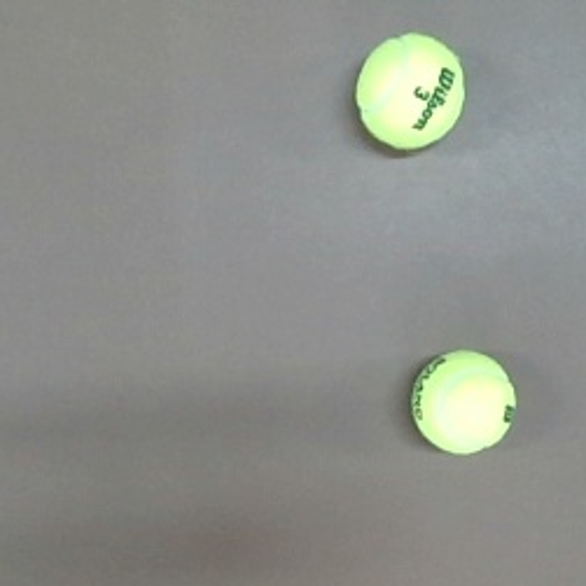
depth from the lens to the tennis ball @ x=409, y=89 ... 54.2 centimeters.
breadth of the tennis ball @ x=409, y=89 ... 6.6 centimeters.
